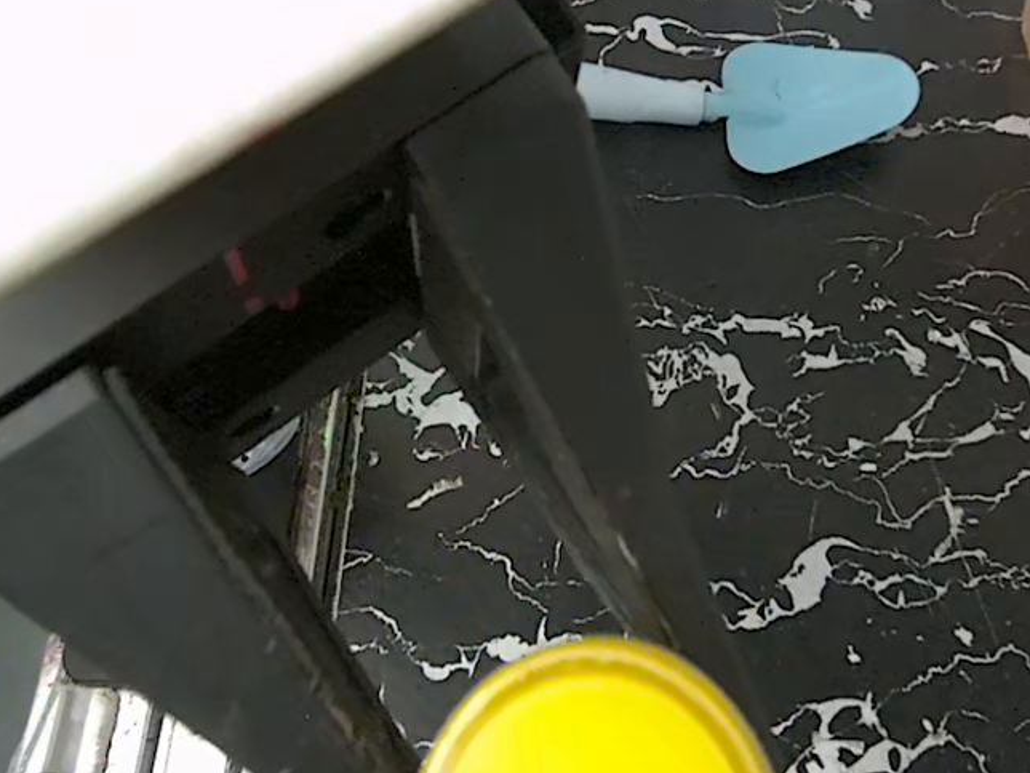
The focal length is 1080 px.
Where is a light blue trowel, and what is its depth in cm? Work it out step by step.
Location: (792, 100)
Edges: (748, 45), (748, 168)
Apparent span = 168 - 45 = 123 px
Actual span ≈ 6.0 cm
Distance from the camera = focal length · actual span / apparent span = 1080 · 6.0 / 123 = 52.7 cm
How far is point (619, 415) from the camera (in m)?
0.12
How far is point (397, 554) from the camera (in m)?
0.40
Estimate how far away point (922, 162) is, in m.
0.50
